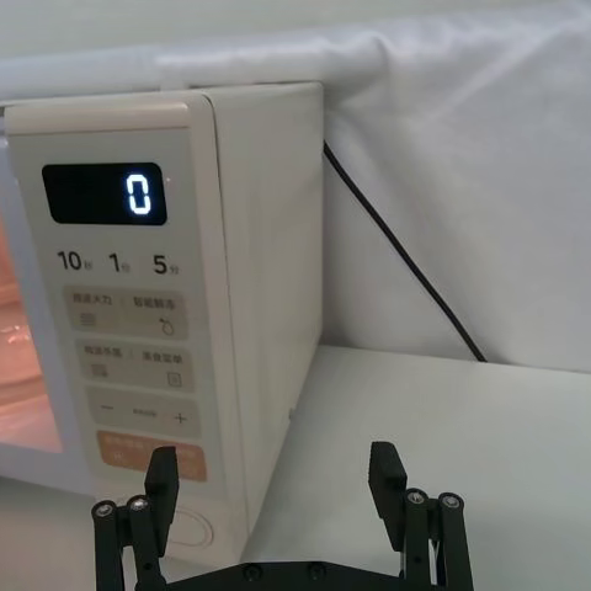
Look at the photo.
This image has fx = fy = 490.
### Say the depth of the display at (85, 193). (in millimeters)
191mm

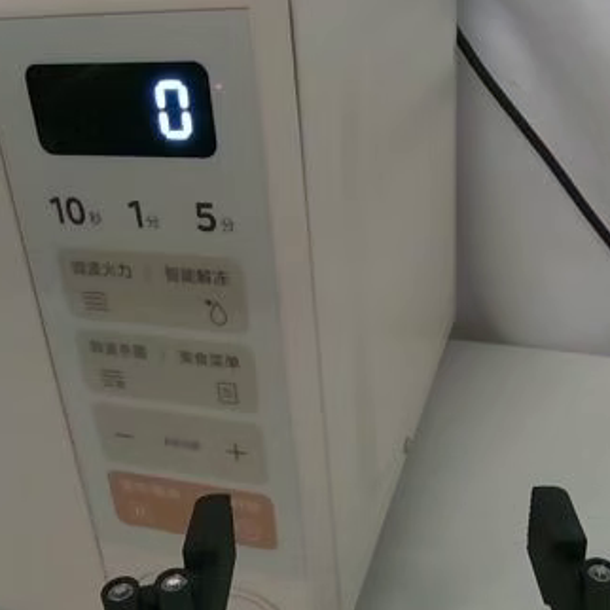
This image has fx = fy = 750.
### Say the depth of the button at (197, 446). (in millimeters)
231mm

